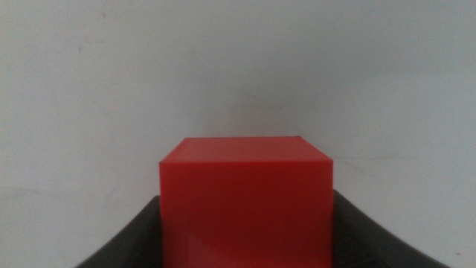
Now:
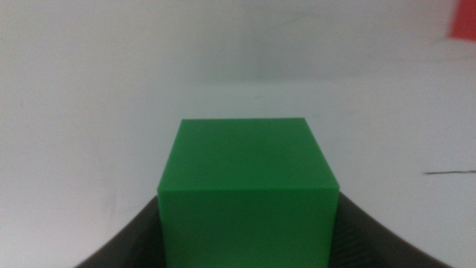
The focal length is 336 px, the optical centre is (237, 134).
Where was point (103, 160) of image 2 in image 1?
out of view
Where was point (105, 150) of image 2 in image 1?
out of view
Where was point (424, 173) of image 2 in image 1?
out of view
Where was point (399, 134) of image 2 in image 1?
out of view
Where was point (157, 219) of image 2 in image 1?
on the gripper
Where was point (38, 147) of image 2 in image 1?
out of view
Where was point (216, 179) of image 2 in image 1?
moved
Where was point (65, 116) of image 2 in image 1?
out of view
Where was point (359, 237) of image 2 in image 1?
on the gripper
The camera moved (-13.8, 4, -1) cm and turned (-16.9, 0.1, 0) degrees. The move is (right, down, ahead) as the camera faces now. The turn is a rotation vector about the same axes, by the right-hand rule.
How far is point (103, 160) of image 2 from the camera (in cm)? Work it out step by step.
In image 1: out of view, so can't triangulate
Depth ≈ 19.7 cm
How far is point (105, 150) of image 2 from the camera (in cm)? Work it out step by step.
In image 1: out of view, so can't triangulate
Depth ≈ 19.5 cm
